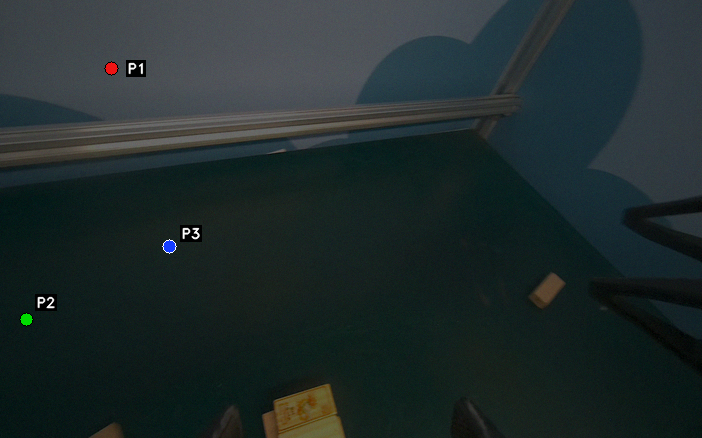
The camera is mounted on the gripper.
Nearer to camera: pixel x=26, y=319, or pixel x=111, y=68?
Pixel x=26, y=319
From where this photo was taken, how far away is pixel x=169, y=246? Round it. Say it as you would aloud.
Thirty-nine centimetres
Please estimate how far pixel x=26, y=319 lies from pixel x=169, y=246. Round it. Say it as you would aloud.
Fifteen centimetres
